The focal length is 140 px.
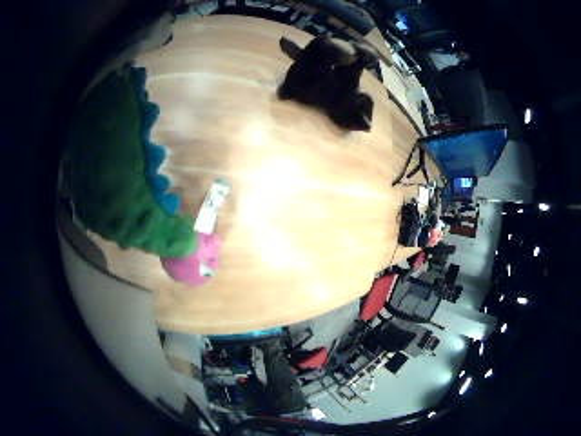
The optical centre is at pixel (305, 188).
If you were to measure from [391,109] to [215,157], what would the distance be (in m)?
0.658

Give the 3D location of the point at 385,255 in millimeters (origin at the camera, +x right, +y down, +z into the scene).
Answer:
(331, 234, 477)

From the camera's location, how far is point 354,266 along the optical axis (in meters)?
0.323

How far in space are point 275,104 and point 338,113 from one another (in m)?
0.120

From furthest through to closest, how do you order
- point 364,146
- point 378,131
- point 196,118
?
point 378,131 → point 364,146 → point 196,118

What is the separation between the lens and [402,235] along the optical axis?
49.6cm

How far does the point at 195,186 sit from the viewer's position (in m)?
0.160

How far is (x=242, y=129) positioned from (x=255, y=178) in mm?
79

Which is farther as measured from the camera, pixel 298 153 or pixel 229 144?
pixel 298 153

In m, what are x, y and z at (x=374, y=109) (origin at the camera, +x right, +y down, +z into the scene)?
(0.207, -0.256, 0.328)

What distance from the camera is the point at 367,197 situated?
1.060 ft

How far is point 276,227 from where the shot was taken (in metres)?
0.221

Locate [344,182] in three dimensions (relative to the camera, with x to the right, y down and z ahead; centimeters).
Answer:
(8.5, -3.1, 28.2)

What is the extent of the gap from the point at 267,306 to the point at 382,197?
1.271ft

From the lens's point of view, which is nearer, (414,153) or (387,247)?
(387,247)

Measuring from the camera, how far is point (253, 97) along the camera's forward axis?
0.606 ft

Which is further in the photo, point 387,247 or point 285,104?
point 387,247

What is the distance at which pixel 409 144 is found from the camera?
21.31 inches

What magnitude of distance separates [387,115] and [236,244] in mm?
540

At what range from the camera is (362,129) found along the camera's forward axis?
9.09 inches

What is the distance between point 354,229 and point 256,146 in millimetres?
272

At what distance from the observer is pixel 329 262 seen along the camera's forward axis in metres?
0.280

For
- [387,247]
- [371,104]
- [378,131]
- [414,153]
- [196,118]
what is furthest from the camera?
[414,153]
